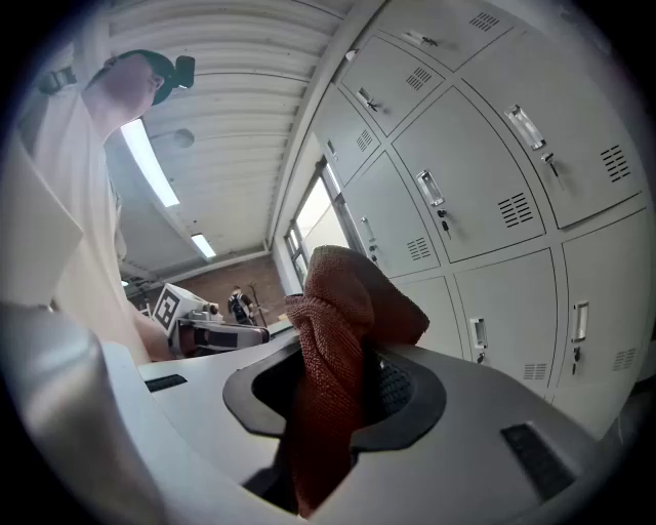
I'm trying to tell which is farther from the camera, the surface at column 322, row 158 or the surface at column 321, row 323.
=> surface at column 322, row 158
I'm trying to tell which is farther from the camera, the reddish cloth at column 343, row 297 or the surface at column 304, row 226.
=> surface at column 304, row 226
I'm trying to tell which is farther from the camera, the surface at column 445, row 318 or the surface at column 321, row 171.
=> surface at column 321, row 171
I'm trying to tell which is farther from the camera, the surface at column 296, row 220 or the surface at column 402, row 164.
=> surface at column 296, row 220
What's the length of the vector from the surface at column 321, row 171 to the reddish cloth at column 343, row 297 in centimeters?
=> 225.8
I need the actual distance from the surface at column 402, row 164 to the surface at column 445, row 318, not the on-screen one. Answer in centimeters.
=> 50.3
